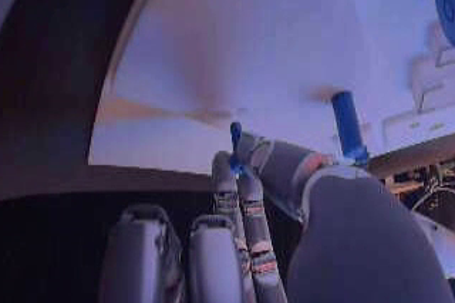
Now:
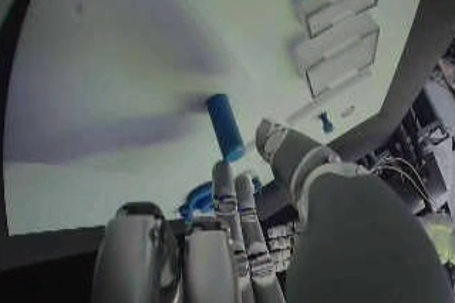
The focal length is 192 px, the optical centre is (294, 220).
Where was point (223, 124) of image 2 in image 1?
[350, 122]
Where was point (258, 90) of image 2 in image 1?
[372, 91]
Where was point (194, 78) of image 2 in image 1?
[325, 68]
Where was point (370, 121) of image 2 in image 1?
[451, 137]
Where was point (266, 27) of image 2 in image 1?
[402, 44]
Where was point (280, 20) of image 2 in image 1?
[415, 42]
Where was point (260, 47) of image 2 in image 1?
[390, 58]
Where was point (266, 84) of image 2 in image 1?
[381, 89]
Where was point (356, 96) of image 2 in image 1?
[447, 115]
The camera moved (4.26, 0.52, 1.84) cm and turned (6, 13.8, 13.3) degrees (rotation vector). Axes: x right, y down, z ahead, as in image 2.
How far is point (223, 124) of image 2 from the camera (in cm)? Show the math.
Match in image 1: (350, 122)
Lens distortion: too large to triangulate
Depth ≈ 11.7 cm
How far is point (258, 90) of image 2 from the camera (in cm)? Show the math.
Match in image 1: (372, 91)
Lens distortion: too large to triangulate
Depth ≈ 15.1 cm
